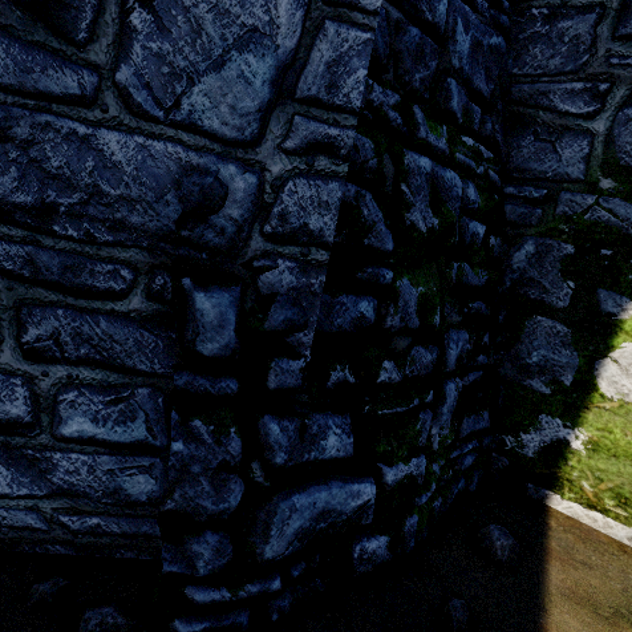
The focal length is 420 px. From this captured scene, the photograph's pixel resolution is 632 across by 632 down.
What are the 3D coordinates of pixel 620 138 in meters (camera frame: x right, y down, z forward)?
(2.39, -1.39, 3.46)

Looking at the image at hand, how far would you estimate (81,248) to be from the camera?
199cm

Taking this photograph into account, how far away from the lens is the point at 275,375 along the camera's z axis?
2.17 metres

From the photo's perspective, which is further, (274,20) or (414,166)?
(414,166)

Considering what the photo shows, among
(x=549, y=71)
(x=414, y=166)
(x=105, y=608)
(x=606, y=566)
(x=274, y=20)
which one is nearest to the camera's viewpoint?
(x=274, y=20)

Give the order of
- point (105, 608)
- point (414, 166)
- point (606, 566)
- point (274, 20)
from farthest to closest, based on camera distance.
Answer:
point (606, 566)
point (414, 166)
point (105, 608)
point (274, 20)

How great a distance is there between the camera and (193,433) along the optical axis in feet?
6.76

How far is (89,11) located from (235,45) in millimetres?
607

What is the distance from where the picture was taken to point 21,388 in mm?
2132

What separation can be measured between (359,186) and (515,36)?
8.69 feet

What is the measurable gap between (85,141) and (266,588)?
242 centimetres

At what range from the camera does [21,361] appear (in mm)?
2096

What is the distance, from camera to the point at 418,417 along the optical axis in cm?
297

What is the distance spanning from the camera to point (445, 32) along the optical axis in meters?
3.11

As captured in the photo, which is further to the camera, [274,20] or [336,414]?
[336,414]

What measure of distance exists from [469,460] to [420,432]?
116 centimetres

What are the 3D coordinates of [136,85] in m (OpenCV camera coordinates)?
(-0.79, -1.01, 1.84)

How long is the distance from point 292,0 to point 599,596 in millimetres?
4107

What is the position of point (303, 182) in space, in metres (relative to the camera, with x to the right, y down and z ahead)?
(-0.07, -0.64, 2.06)

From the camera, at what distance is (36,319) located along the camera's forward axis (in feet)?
6.72

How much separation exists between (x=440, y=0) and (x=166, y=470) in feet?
11.6

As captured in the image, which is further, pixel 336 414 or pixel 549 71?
pixel 549 71

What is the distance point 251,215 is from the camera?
2066 mm
